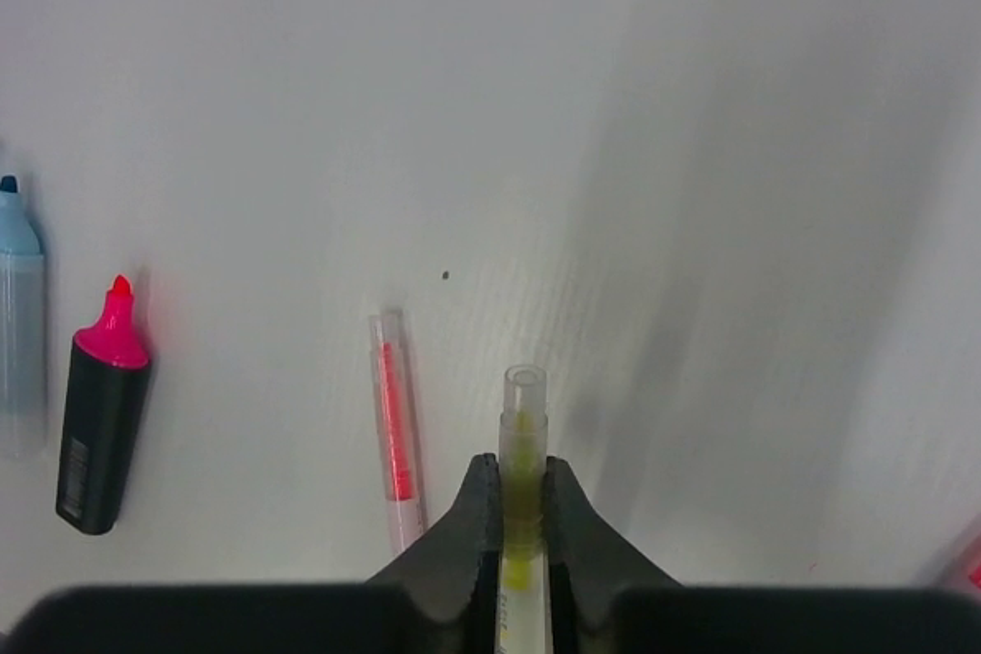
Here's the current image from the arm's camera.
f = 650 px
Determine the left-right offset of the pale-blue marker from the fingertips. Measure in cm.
Left: 18.4 centimeters
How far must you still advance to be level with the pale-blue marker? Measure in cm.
8.5 centimeters
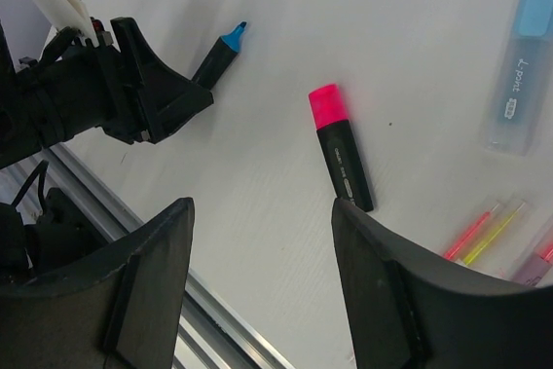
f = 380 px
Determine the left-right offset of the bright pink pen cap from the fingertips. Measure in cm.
Right: 5.0 centimeters
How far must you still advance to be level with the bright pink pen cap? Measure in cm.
14.5 centimeters
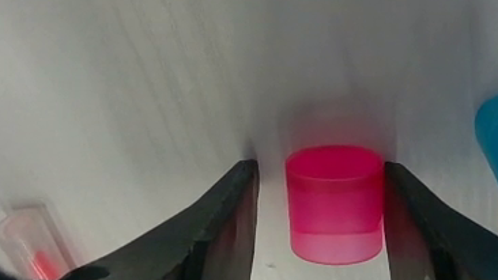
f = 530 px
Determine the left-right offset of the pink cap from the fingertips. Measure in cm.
Right: 0.4 centimeters
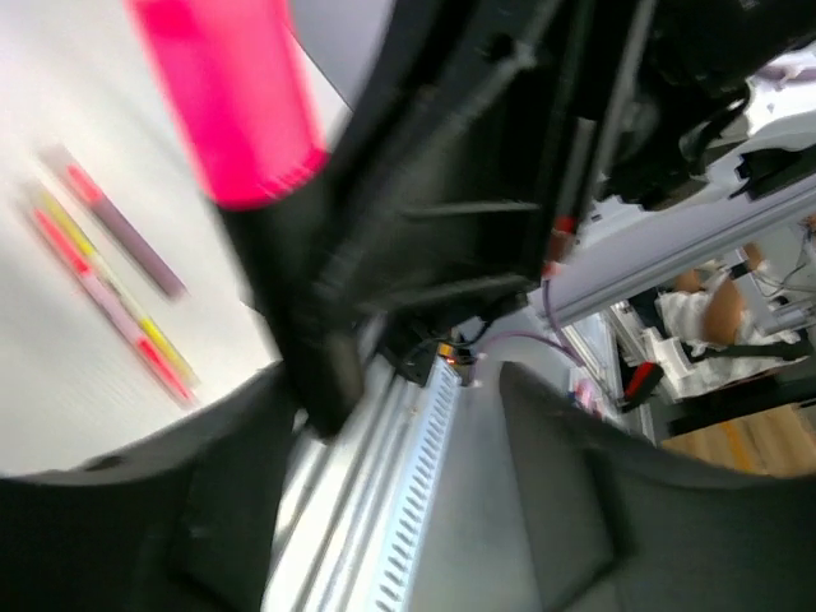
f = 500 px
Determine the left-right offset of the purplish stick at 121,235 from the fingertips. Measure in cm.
Left: 18.7 centimeters
